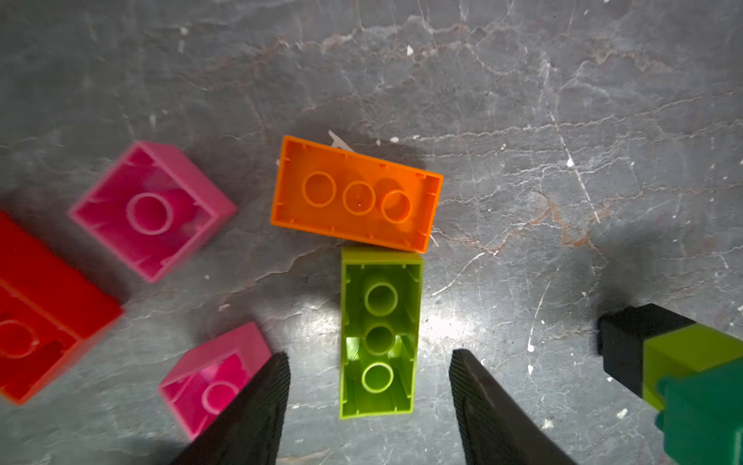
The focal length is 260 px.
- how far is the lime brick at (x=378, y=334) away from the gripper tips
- roughly 15 millimetres
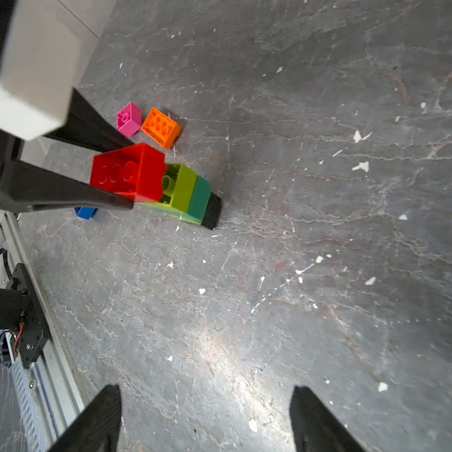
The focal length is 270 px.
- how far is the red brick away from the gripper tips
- roughly 143 millimetres
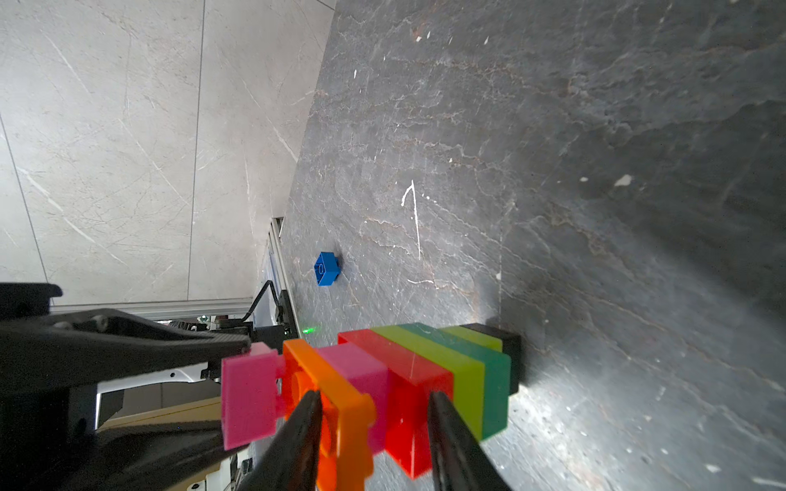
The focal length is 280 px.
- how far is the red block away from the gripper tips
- roughly 29 millimetres
